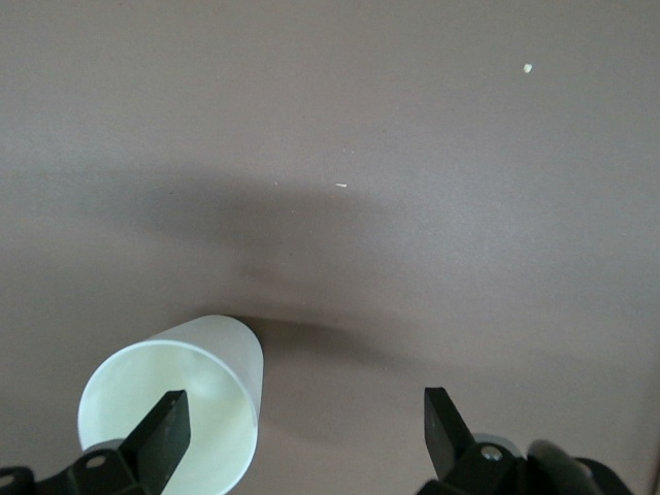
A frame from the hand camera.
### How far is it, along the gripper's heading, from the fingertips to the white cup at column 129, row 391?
Around 0.036 m

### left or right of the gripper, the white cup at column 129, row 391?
Left

